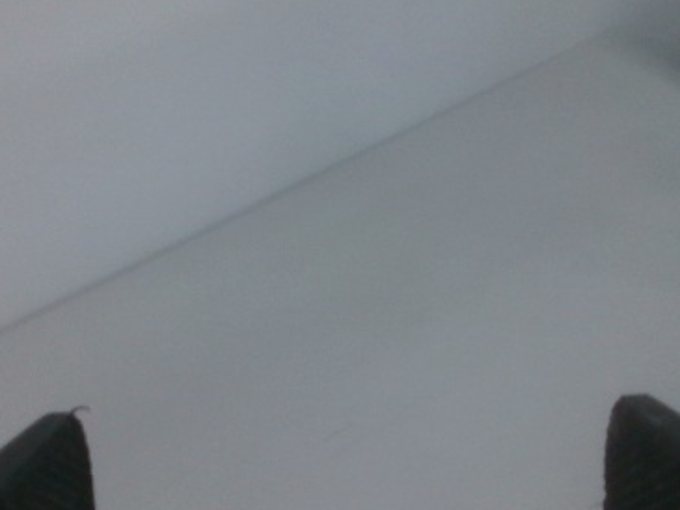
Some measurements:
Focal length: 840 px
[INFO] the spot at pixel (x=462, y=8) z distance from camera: 26.0 inches
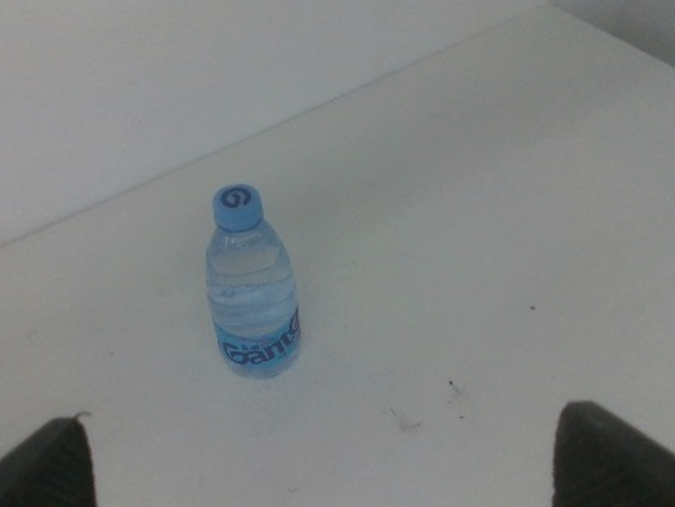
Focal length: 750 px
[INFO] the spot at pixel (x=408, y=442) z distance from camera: 20.8 inches
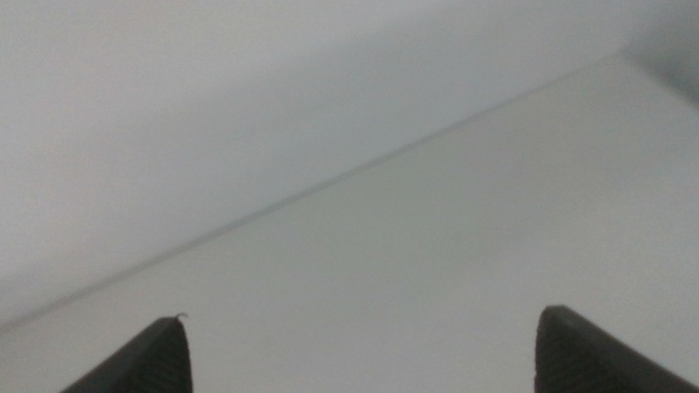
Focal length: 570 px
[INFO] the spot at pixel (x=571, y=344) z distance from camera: 3.9 inches
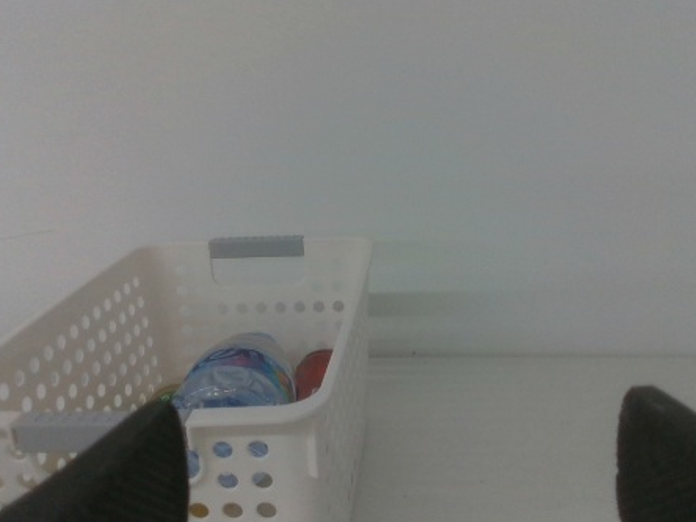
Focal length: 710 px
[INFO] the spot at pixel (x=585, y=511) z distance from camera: 17.1 inches
